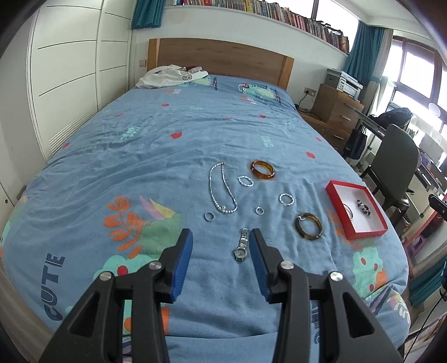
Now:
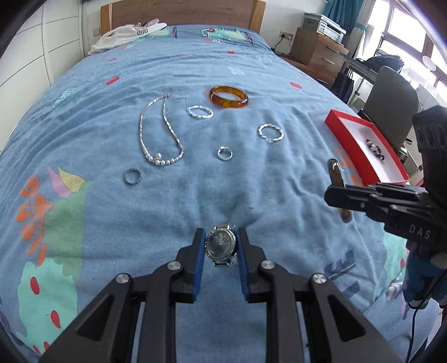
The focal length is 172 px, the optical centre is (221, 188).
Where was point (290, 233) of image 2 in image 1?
[290, 255]
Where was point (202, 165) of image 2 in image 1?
[247, 216]
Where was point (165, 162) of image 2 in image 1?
[227, 211]
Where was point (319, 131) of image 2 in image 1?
[318, 197]
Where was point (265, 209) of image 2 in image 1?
[278, 243]
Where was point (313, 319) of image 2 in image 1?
on the gripper
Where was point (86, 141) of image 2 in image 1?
[172, 186]
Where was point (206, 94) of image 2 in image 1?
[248, 166]
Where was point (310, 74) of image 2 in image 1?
[328, 132]
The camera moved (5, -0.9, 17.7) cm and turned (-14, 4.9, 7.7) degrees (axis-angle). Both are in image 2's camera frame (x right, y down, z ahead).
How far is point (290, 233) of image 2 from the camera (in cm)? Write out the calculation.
Match in image 1: (290, 255)
Lens distortion: too large to triangulate
Depth ~ 16.9 cm
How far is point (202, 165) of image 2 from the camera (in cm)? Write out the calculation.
Match in image 1: (247, 216)
Lens distortion: small
Without the rotation = (247, 216) rotated by (14, -4.9, -7.7) degrees = (233, 171)
Disparity in x = 233 - 202 = 31 px
Pixels from centre = 233 - 221 = 12 px
Depth = (focal length * move right - pixels from centre * move ahead) / disparity = (172 * 5 - 12 * 17.7) / 31 = (860 - 212.4) / 31 = 647.6 / 31 = 20.9 cm
